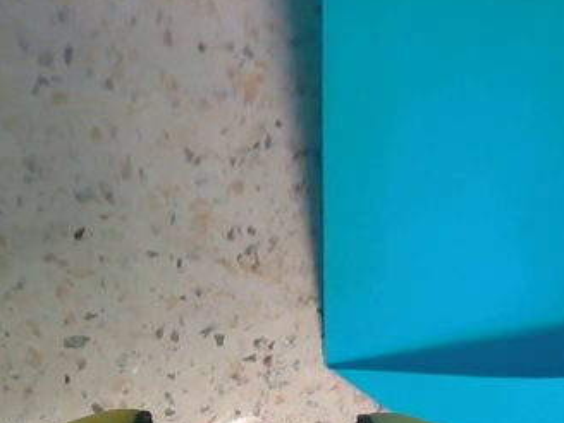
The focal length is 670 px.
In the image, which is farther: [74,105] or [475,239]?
[475,239]

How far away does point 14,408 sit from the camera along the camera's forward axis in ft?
0.387

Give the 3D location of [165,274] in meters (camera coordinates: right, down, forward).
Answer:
(-0.023, 0.012, 0.130)

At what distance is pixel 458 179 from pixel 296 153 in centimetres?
3.6

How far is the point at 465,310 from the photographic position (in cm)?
15.8

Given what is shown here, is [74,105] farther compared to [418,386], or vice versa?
[418,386]

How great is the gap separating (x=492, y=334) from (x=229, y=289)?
6.7 centimetres

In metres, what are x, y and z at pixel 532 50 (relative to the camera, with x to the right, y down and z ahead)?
(0.052, -0.033, 0.141)

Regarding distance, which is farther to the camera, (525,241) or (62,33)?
(525,241)

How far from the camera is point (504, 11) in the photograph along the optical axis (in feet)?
0.448

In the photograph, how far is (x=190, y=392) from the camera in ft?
0.445

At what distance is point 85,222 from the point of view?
121 millimetres

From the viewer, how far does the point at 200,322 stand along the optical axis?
13.5cm

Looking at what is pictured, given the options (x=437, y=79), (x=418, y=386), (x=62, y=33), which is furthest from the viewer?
(x=418, y=386)

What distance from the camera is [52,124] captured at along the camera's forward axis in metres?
0.116

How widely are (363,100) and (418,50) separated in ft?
0.048

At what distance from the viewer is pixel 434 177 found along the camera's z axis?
146 millimetres

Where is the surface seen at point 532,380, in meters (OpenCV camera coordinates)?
(0.060, 0.041, 0.164)

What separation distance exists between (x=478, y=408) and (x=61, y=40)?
0.415 feet

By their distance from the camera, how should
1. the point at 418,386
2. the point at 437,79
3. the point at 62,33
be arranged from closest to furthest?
the point at 62,33 < the point at 437,79 < the point at 418,386

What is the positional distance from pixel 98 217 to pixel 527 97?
9.2 centimetres

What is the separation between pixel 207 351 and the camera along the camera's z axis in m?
0.136
